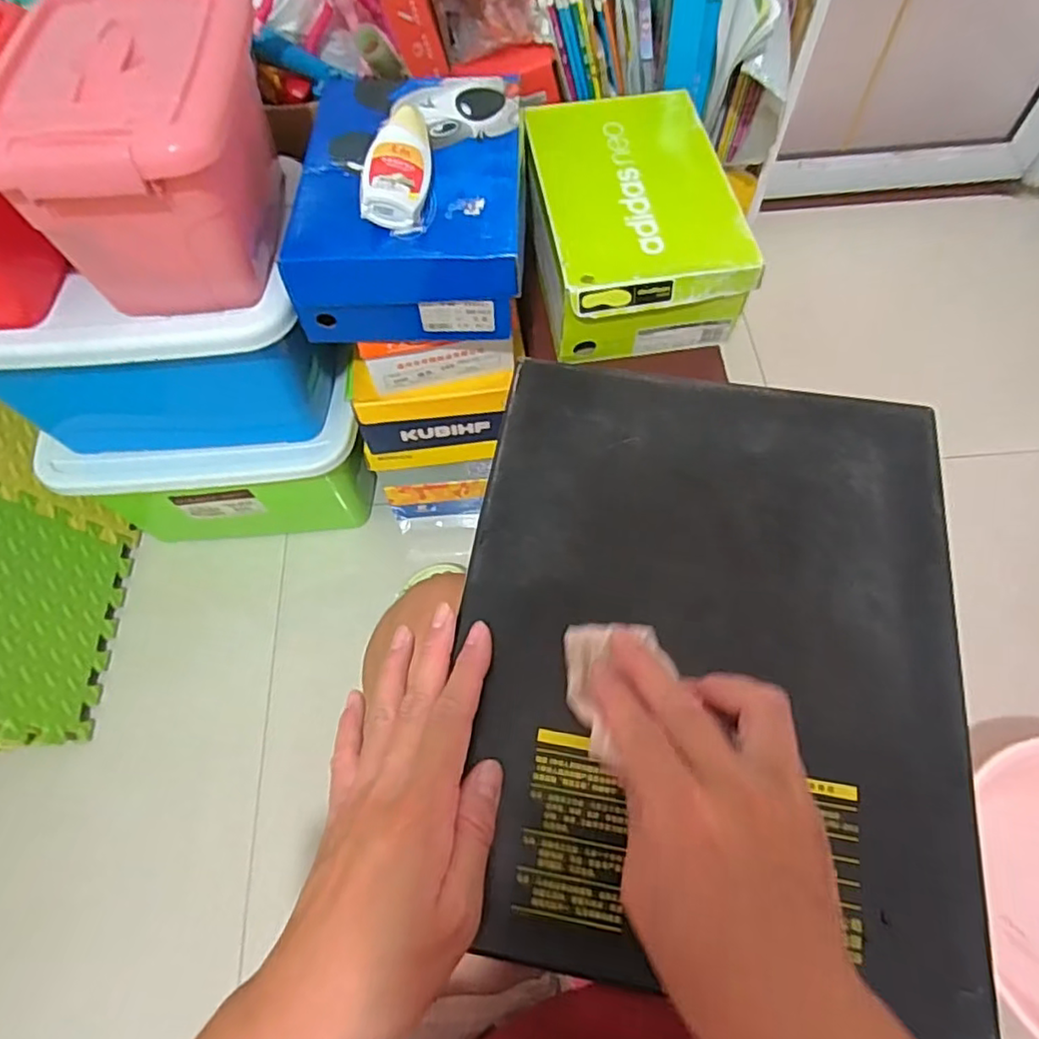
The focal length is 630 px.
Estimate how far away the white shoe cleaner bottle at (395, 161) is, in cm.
57.6
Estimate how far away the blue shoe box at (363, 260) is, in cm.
63.1
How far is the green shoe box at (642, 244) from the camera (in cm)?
69.6
